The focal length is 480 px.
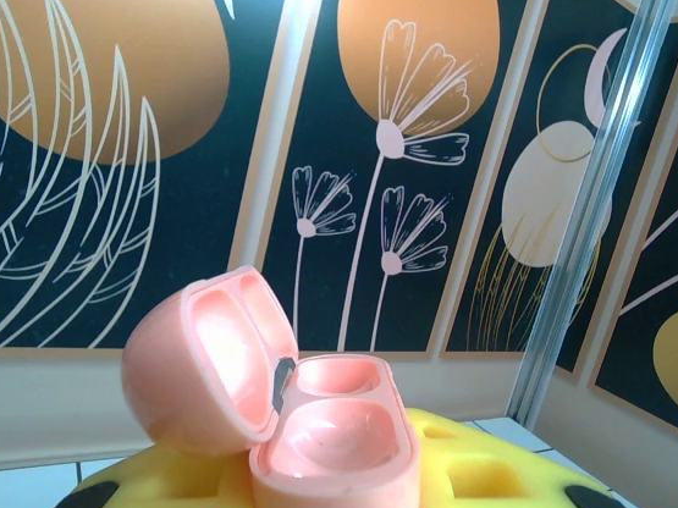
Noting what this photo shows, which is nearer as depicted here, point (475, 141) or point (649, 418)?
point (475, 141)

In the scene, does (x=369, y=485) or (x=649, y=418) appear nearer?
(x=369, y=485)

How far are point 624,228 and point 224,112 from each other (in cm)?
68.5

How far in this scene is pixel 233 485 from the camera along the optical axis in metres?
0.071

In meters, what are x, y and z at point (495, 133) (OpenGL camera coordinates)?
(0.232, 0.179, -0.718)

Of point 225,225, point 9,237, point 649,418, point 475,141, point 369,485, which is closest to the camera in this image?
point 369,485

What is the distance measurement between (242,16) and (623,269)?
71.2cm

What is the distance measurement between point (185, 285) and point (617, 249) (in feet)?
2.317

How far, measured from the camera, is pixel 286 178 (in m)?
0.569

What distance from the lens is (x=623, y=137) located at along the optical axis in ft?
2.696

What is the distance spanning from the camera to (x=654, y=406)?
0.748 metres

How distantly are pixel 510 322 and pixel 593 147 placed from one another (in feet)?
1.117

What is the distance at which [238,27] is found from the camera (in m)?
0.497

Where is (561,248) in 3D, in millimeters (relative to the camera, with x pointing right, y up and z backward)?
(403, 10, -875)

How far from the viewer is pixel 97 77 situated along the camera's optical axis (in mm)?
447

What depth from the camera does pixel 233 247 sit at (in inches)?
22.03

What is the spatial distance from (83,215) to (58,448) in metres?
0.257

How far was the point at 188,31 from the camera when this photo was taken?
47.5cm

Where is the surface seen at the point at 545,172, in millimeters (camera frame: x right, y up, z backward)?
(342, 134, -800)

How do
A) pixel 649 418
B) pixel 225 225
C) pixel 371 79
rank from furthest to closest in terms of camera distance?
1. pixel 649 418
2. pixel 371 79
3. pixel 225 225

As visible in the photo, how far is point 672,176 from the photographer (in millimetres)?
763

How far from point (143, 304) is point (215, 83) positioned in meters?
0.249

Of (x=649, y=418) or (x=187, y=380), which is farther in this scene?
(x=649, y=418)
